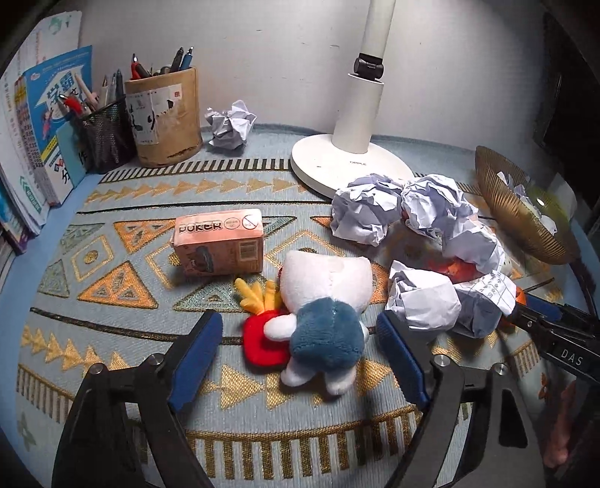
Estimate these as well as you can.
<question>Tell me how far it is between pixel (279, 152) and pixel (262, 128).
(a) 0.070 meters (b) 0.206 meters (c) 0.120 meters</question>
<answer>a</answer>
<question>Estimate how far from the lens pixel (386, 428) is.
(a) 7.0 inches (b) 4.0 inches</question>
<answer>b</answer>
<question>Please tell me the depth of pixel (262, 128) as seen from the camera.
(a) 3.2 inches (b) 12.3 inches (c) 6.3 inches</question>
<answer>b</answer>
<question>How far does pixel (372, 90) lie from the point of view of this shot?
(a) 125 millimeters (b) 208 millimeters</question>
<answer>b</answer>
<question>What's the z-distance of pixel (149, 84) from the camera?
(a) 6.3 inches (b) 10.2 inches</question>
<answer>a</answer>
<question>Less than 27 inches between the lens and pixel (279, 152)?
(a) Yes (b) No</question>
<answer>a</answer>
